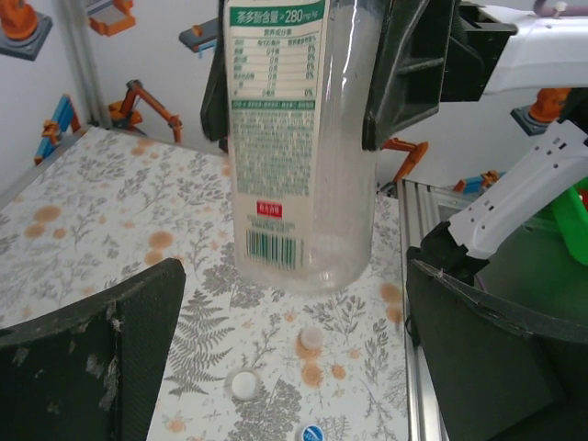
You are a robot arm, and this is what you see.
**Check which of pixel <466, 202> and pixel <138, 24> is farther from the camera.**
Pixel <466, 202> is further.

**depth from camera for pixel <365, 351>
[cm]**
Depth: 53.6 cm.

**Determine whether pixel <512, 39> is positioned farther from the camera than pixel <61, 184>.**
Nope

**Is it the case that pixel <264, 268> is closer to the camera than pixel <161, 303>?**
Nope

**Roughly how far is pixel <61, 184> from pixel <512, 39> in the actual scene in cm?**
That's roughly 72.5 cm.

